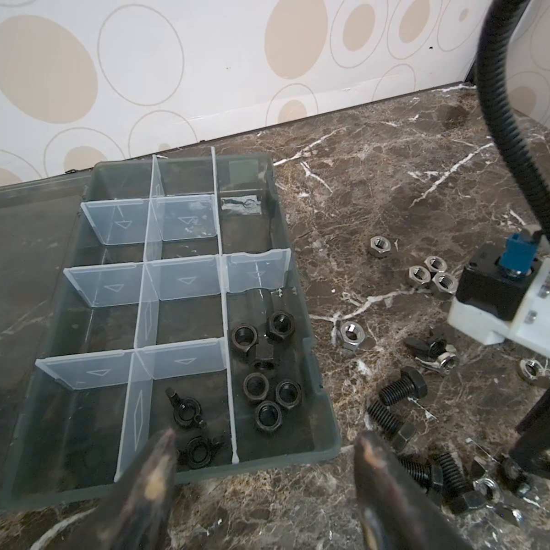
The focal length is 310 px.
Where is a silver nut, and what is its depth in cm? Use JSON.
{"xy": [378, 247], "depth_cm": 35.0}
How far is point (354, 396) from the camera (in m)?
0.26
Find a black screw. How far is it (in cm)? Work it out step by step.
Location: (409, 386)
Edges: (379, 391), (424, 379)
Size in the image = √((424 − 379)² + (391 − 379)²) = 47 px
Actual size ≈ 3.5 cm
Distance from the camera = focal length × actual size ÷ size in the image = 310 × 3.5 ÷ 47 = 23.1 cm
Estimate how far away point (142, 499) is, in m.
0.07
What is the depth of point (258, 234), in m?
0.35
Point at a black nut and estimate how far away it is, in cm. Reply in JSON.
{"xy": [289, 394], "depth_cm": 24.7}
